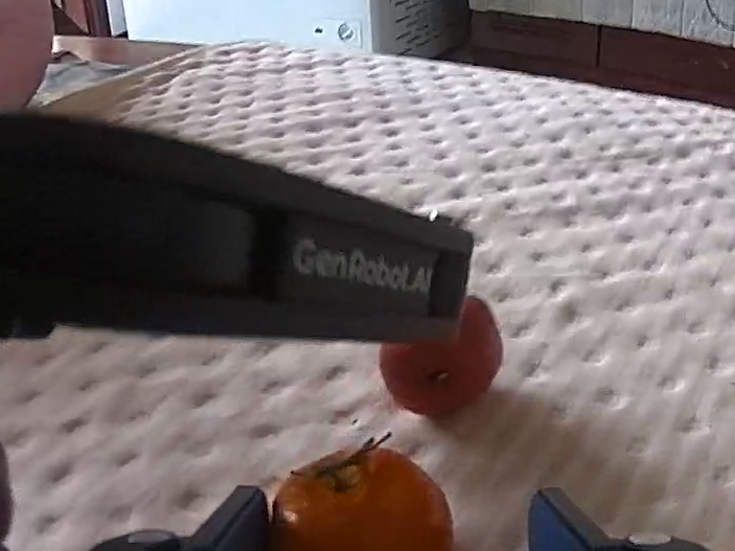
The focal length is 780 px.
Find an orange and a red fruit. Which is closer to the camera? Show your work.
Orange: at (362, 547), depth ≈ 14.0 cm
Red fruit: at (442, 369), depth ≈ 20.3 cm
Depths: 14.0 < 20.3
Closer to the camera: orange
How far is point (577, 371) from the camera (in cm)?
22.7
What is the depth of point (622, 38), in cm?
160.7
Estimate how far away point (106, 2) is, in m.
2.11
